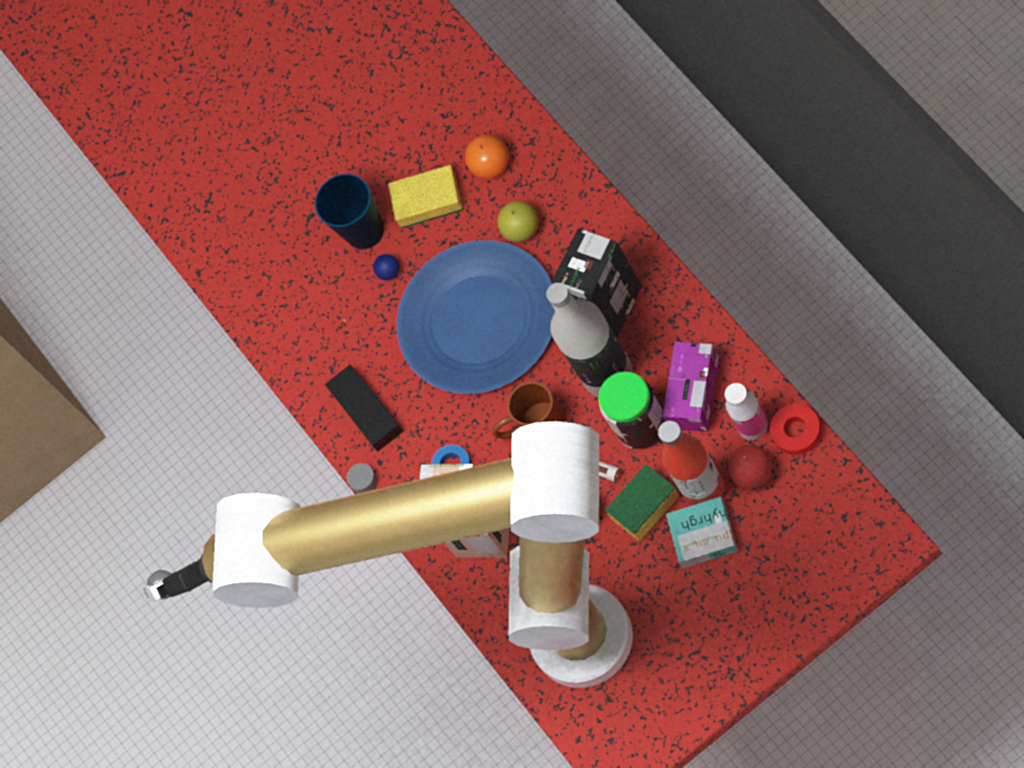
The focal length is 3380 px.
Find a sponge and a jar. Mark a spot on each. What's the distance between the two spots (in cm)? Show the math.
Sponge: pixel (426, 196), depth ≈ 502.4 cm
Jar: pixel (631, 409), depth ≈ 471.8 cm
Difference in the image plane ≈ 43.1 cm
Depth difference = 502.4 - 471.8 = 30.6 cm
Distance = √(difference in the image plane² + depth difference²) = √(43.1² + 30.6²) = 52.9 cm
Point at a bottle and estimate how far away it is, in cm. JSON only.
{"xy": [745, 412], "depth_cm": 469.9}
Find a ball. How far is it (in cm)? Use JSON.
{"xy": [386, 267], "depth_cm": 499.4}
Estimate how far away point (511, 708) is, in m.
5.508
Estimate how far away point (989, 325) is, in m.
4.981
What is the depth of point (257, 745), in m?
5.598
